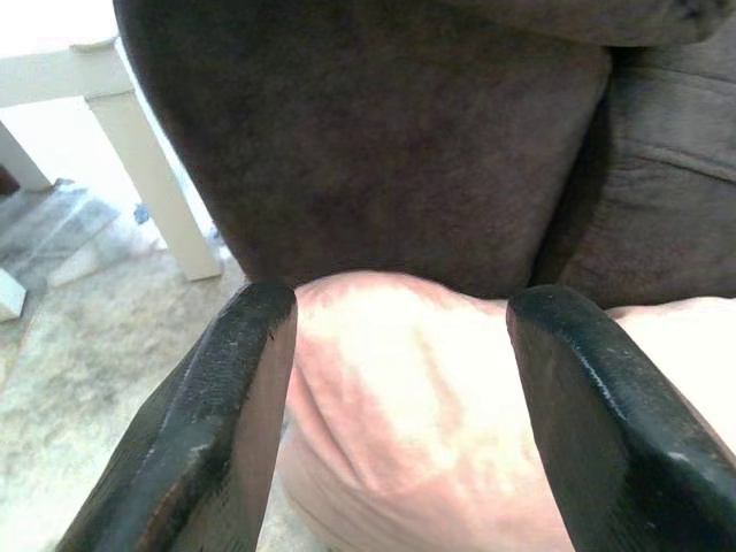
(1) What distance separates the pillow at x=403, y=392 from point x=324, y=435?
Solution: about 5.5 cm
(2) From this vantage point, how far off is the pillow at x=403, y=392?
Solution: about 23.3 cm
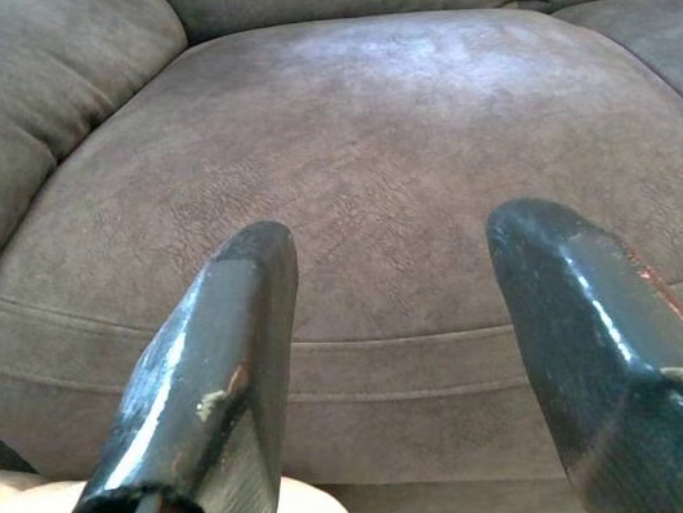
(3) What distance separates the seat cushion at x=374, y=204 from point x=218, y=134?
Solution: about 13.5 cm
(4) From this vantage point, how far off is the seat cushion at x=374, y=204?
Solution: about 31.4 cm
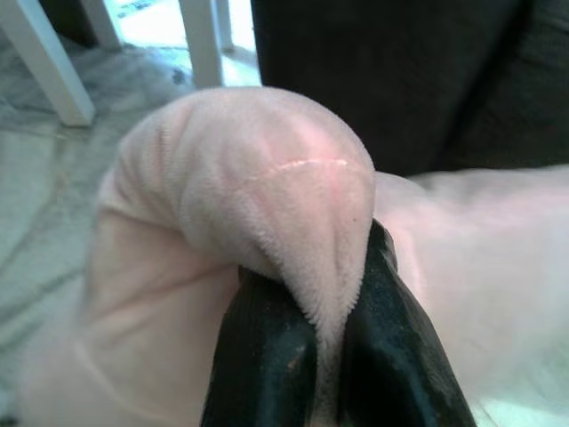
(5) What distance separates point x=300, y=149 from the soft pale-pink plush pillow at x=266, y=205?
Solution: about 1.2 cm
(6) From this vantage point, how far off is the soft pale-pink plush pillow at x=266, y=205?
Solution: about 5.7 cm
